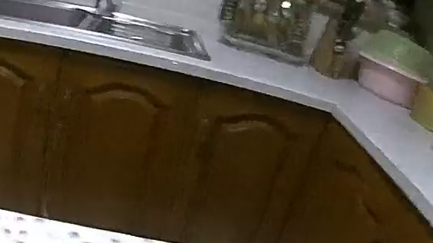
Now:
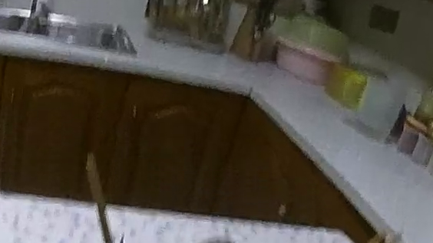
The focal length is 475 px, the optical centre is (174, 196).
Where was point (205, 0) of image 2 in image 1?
[286, 5]
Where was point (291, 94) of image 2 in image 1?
[376, 115]
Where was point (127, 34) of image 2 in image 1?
[199, 38]
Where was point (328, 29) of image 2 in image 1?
[414, 47]
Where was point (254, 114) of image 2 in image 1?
[337, 134]
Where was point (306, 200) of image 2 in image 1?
[394, 239]
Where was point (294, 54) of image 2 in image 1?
[378, 72]
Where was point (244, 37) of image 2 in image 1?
[325, 49]
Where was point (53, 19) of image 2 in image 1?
[119, 16]
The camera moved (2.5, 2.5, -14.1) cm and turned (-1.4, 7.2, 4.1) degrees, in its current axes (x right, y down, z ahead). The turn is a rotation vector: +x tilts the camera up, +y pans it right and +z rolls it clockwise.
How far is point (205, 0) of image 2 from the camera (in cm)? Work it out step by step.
Match in image 1: (286, 5)
Lens distortion: too large to triangulate
Depth by eye ≈ 154.2 cm
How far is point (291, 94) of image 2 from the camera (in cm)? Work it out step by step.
Match in image 1: (376, 115)
Lens distortion: too large to triangulate
Depth by eye ≈ 142.2 cm
